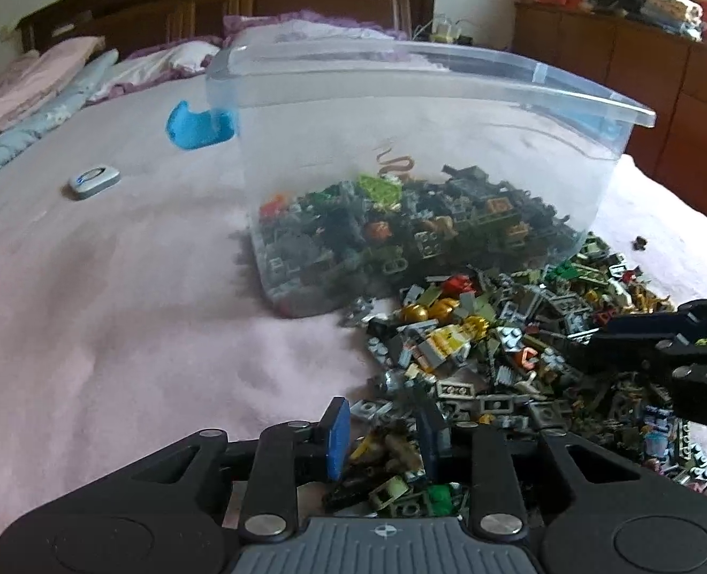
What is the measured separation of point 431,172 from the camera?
19.6 cm

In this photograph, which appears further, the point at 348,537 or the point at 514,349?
the point at 514,349

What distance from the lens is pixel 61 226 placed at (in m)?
0.34

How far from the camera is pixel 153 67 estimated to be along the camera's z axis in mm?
1173

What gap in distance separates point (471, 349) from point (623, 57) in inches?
61.96

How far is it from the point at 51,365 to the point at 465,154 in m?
0.28

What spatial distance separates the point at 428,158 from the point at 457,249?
68 millimetres

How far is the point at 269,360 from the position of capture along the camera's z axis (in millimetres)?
205

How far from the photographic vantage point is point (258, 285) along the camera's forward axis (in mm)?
255

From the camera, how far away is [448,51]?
31.4 cm

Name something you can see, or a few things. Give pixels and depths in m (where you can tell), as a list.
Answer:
- pink bedspread [135, 319]: 0.231 m
- clear plastic tub [430, 122]

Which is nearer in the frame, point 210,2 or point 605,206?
point 605,206

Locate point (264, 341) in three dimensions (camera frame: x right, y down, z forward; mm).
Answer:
(-50, 29, 217)

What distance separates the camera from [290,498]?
6.5 cm

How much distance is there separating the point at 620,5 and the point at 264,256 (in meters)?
1.97

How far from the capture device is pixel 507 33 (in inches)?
66.79

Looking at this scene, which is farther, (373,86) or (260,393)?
(260,393)

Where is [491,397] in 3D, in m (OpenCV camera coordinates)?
(0.065, 0.052, 0.177)
